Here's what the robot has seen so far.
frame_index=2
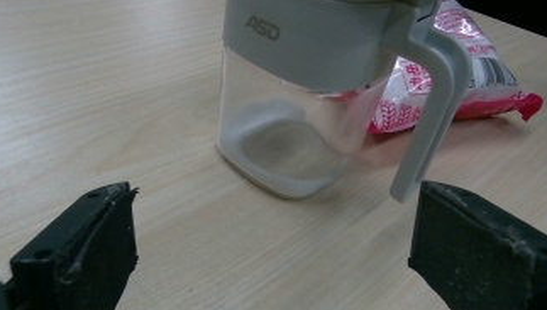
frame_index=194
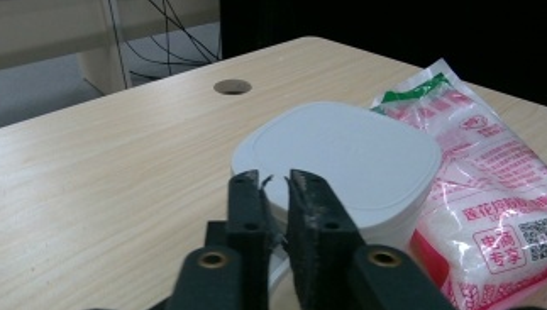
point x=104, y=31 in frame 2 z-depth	322 mm
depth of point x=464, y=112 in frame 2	267 mm
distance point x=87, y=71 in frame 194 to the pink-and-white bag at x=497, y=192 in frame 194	2115 mm
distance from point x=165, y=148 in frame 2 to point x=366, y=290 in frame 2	135 mm
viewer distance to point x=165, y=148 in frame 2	216 mm
